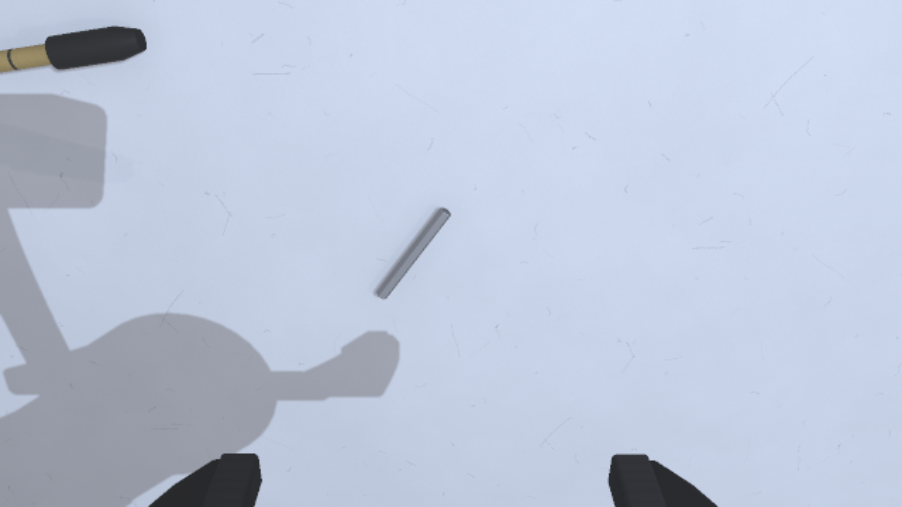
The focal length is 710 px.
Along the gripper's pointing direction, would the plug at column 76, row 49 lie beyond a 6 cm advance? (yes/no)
Yes
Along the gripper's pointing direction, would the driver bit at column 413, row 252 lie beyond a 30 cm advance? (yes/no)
No
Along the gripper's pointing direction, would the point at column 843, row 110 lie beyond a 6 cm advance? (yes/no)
Yes
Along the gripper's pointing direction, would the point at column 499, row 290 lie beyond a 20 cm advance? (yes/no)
No
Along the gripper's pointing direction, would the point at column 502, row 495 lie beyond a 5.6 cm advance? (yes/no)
Yes
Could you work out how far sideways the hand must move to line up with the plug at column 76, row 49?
About 4.3 in left.
